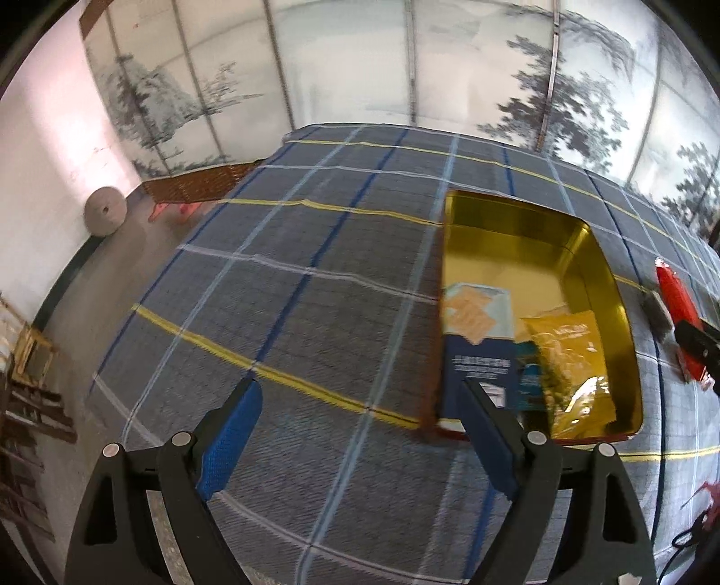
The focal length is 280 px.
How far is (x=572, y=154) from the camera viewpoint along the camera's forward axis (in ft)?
2.27

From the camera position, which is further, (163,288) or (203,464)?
(163,288)

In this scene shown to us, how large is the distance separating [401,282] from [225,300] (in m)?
0.18

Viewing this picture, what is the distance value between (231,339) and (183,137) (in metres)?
1.55

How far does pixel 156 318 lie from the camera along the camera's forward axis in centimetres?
25.9

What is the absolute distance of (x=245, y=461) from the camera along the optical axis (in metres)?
0.17

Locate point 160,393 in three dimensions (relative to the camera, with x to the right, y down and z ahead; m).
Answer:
(-0.189, 0.083, 0.205)

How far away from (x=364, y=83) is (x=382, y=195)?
808 millimetres

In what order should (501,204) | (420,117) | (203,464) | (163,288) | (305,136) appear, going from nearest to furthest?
1. (203,464)
2. (501,204)
3. (163,288)
4. (305,136)
5. (420,117)

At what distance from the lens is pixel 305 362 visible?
21.7 cm

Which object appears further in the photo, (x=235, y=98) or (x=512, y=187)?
(x=235, y=98)

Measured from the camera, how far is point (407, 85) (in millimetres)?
757

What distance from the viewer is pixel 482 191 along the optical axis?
13.48 inches

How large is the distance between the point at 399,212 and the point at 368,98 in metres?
0.84

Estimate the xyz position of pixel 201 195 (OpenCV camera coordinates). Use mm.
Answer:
(-1009, -704, 1470)

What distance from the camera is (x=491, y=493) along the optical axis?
5.65 inches

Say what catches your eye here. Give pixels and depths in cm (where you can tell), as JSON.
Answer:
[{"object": "woven bench", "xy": [194, 186], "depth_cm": 141.0}, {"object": "gold tin box", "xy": [612, 290]}, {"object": "gold snack packet", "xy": [572, 355], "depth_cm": 15.0}]

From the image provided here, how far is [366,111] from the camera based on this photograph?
0.89 m
